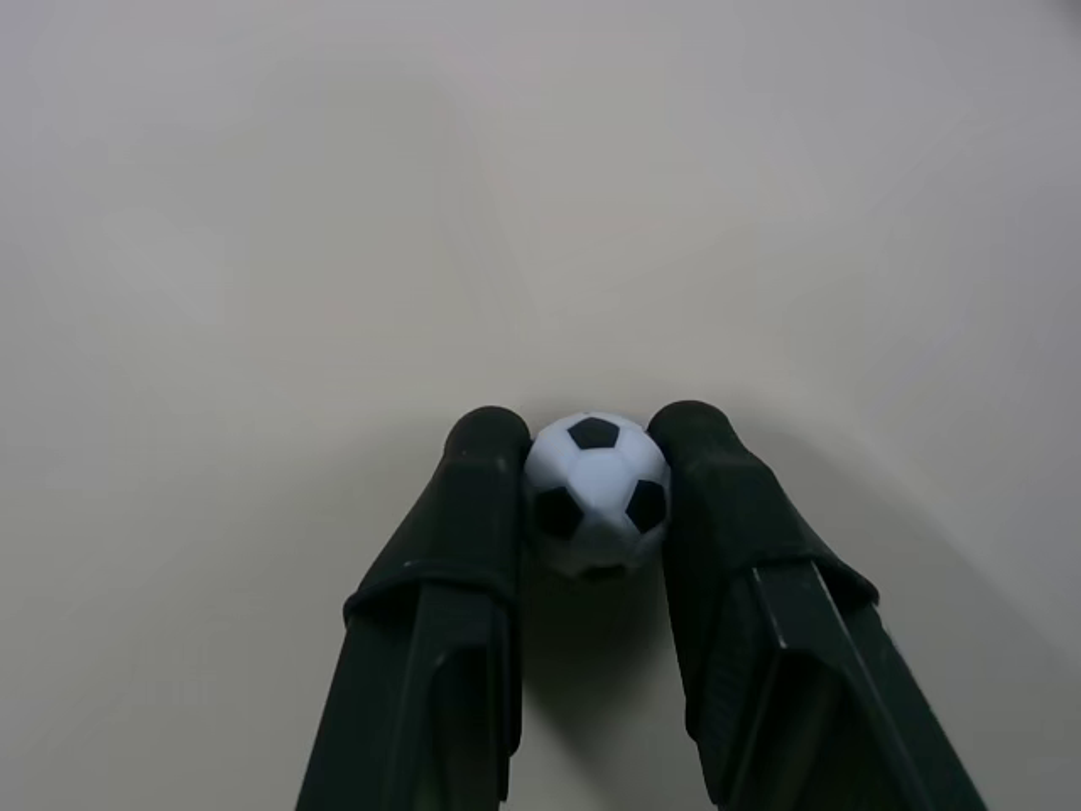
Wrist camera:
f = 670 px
The depth of the soccer ball is 0.077 meters.
The real-world width of the soccer ball is close to 0.017 meters.
